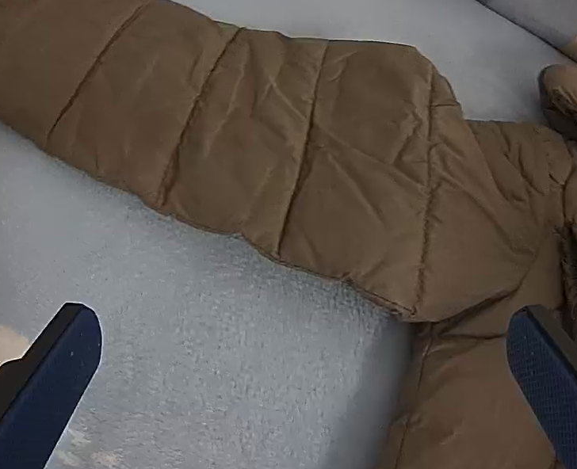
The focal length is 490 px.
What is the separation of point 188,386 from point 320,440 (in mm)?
70

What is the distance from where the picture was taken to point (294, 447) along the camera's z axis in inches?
8.85

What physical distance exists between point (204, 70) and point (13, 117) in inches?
4.77

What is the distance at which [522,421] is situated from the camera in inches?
8.72

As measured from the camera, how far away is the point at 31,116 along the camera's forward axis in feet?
0.802

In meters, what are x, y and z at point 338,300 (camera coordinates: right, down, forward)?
(0.027, 0.037, 0.270)

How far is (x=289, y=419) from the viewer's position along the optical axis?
231mm

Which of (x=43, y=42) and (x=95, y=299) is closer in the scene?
(x=95, y=299)

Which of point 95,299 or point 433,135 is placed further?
point 433,135

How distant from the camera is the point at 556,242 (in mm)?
300

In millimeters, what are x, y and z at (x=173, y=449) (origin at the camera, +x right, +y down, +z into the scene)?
(-54, 102, 210)

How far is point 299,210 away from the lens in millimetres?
245

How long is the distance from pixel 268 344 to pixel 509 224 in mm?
161

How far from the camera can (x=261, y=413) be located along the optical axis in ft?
0.753

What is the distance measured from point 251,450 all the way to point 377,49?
0.250m

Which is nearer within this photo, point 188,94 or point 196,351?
point 196,351

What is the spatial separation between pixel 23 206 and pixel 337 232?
172mm

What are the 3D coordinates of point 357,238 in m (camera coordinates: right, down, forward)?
(0.034, 0.002, 0.238)

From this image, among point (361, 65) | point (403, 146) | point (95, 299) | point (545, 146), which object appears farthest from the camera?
point (545, 146)

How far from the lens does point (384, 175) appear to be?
25.2cm

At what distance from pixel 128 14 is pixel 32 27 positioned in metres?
0.068

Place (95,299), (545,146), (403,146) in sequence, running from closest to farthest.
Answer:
1. (95,299)
2. (403,146)
3. (545,146)

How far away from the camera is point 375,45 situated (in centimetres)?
30.2
